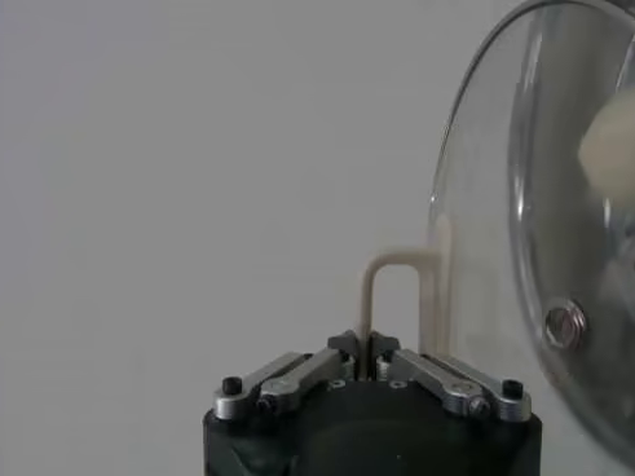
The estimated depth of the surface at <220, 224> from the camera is 21 inches.
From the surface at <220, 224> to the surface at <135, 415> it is 11 inches.
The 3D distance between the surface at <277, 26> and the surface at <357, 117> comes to 6 inches.
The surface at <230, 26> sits 21 inches from the camera.
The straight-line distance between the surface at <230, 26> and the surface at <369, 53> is 7 inches.
